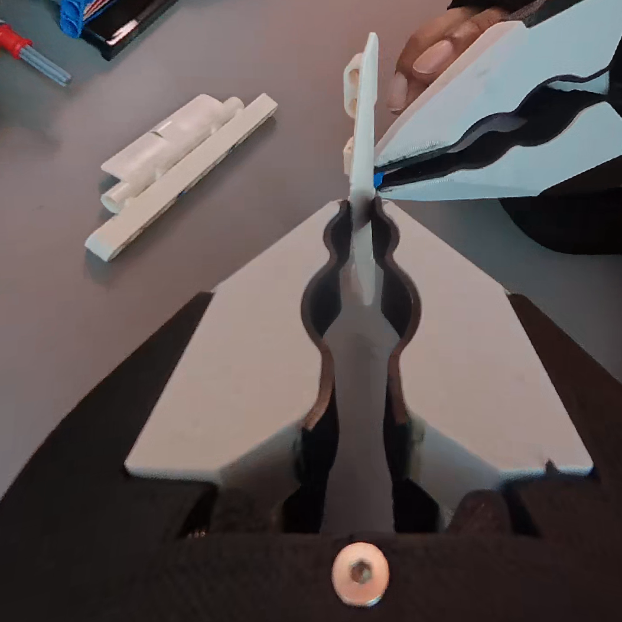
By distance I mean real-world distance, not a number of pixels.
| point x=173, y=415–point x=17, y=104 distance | 137 mm |
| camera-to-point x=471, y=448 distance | 68 mm |
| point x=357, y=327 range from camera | 189 mm |
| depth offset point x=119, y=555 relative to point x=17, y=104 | -95 mm |
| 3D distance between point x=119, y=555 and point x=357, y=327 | 135 mm |
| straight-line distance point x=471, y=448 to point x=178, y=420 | 43 mm |
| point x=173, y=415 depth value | 77 mm |
